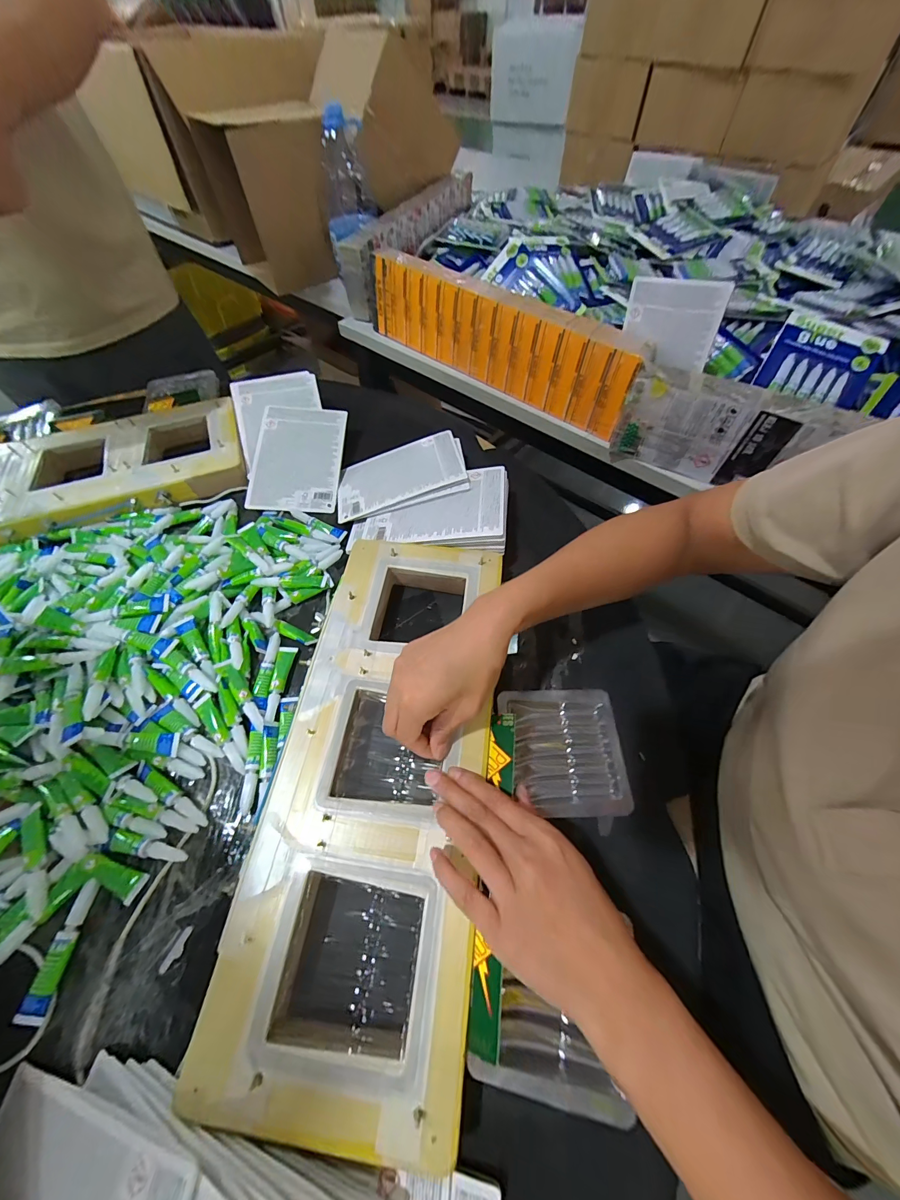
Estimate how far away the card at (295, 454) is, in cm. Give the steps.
Edges: (294, 408), (294, 513)
True span ≈ 14.6 cm
Span in pixels = 513 − 408 = 105 px
Focal length ≈ 380 px
Depth = focal length × true span ÷ span in pixels = 380 × 14.6 ÷ 105 = 52.8 cm
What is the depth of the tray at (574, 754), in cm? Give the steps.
Edges: (499, 695), (632, 811)
True span ≈ 15.7 cm
Span in pixels = √((632 − 499)² + (811 − 695)²) = 176 px
Depth = focal length × true span ÷ span in pixels = 380 × 15.7 ÷ 176 = 33.9 cm
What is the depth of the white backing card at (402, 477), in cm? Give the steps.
Edges: (337, 500), (463, 455)
True span ≈ 17.6 cm
Span in pixels = √((463 − 337)² + (500 − 455)²) = 134 px
Depth = focal length × true span ÷ span in pixels = 380 × 17.6 ÷ 134 = 49.9 cm
